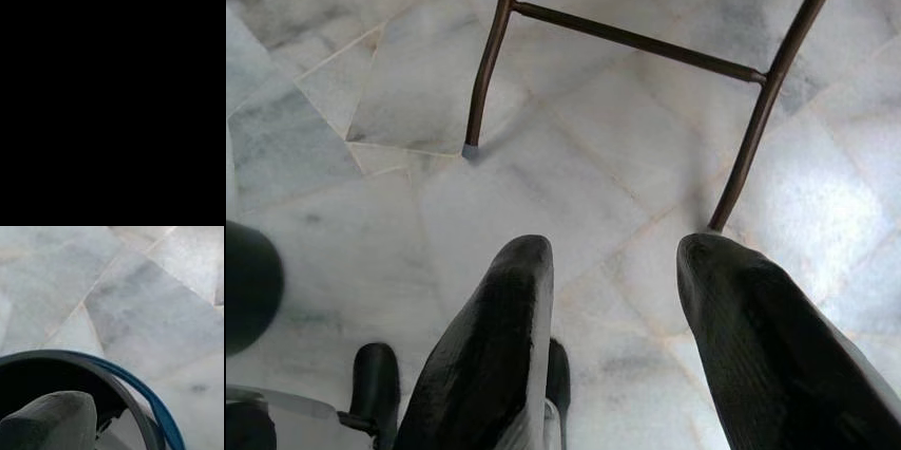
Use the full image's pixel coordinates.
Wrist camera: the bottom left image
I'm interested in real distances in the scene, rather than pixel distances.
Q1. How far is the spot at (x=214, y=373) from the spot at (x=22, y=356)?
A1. about 0.336 metres

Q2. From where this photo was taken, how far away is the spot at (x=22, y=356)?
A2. about 0.513 metres

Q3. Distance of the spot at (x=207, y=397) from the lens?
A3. about 0.702 metres

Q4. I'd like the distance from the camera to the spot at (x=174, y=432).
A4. about 0.572 metres

